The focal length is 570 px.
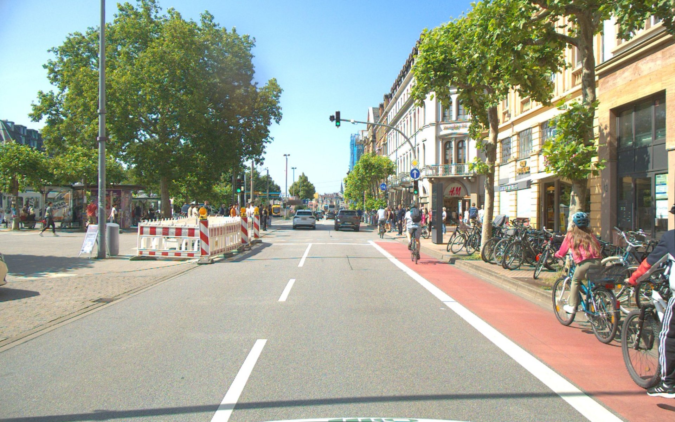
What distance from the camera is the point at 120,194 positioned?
37795 millimetres

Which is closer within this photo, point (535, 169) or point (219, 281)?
point (219, 281)

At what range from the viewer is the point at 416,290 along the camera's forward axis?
1095cm

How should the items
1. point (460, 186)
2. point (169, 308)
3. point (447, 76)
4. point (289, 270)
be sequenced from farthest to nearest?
point (460, 186), point (447, 76), point (289, 270), point (169, 308)

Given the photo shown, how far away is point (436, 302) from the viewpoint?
946 centimetres

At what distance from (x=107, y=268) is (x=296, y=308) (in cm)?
834

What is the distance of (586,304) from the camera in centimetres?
729

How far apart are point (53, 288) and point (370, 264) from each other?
8130 millimetres

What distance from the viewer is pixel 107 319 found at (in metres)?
8.08

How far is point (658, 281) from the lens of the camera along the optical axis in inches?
180

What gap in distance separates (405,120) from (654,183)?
51262 millimetres

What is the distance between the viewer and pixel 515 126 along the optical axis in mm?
28556

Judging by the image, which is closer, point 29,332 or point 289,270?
point 29,332

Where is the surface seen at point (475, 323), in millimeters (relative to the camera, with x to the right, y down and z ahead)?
(1784, 1495, 7662)

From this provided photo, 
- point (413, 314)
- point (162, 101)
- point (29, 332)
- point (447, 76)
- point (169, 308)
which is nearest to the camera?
point (29, 332)

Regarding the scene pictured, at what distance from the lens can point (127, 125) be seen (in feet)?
135

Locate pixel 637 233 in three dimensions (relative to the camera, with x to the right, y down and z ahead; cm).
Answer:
(909, 76, 1752)

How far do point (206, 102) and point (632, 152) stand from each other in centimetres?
3206

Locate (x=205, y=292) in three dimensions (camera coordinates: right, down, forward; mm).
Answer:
(-2591, 1524, 10693)

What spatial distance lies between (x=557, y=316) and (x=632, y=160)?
37.0 feet

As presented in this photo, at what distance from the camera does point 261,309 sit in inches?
349

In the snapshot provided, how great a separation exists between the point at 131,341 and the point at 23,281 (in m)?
7.26
